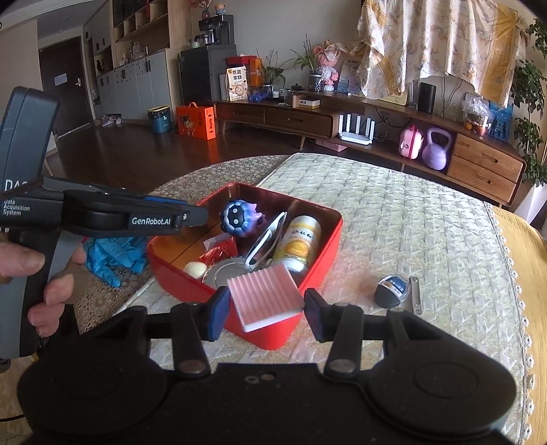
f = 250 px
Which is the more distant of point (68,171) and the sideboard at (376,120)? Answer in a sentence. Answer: Checking point (68,171) against the sideboard at (376,120), the farther from the camera turns out to be point (68,171).
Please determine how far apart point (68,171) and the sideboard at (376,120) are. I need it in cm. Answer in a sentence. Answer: A string stretched from point (68,171) to the sideboard at (376,120) would measure 296 centimetres.
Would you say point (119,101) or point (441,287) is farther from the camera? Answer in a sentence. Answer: Of point (119,101) and point (441,287), the one sitting further away is point (119,101).
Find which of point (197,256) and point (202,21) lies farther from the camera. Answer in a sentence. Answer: Of point (197,256) and point (202,21), the one farther from the camera is point (202,21).
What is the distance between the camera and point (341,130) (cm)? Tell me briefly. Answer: Measured from the camera, point (341,130) is 170 centimetres away.
